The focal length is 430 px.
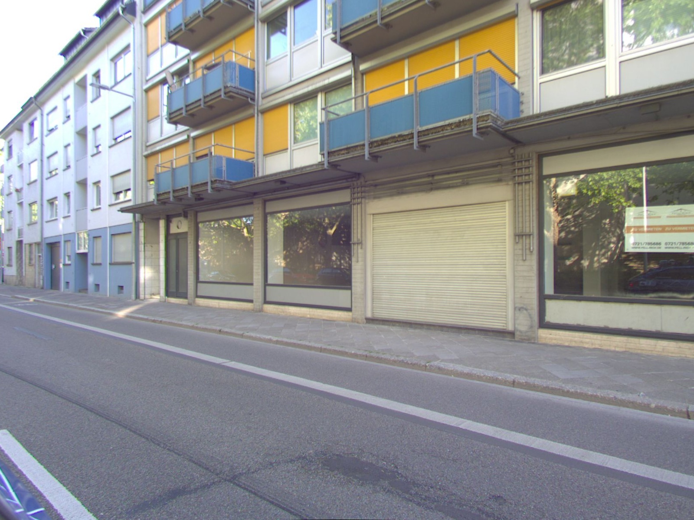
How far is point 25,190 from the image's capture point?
105ft

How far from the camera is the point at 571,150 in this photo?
24.6ft

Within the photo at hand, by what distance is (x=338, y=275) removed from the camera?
21.5m

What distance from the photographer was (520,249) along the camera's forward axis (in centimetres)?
799

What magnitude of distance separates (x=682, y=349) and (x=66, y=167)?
1183 inches

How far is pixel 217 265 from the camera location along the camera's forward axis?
53.9ft

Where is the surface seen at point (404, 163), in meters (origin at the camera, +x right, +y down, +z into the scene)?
(1.27, -2.06, 9.51)

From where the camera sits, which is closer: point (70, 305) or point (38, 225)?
point (70, 305)

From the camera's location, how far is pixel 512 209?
8.18m

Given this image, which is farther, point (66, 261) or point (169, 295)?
point (66, 261)

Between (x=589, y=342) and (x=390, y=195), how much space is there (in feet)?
16.3

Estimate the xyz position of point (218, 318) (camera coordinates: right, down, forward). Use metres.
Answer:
(-3.64, 1.62, 12.21)

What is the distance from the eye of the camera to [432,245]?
30.6 ft

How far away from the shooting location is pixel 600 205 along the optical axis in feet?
38.6

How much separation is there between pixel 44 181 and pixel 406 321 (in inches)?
1156

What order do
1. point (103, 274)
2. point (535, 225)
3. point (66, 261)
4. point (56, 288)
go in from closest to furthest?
point (535, 225)
point (103, 274)
point (66, 261)
point (56, 288)

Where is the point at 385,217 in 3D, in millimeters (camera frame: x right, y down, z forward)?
(908, -962, 10151)

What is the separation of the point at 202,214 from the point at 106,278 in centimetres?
892

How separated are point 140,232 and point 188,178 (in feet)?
22.7

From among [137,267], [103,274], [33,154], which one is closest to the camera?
[137,267]

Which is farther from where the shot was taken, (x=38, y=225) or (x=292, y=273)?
(x=38, y=225)

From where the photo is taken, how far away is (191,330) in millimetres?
11034

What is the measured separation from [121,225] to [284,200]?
11.4m
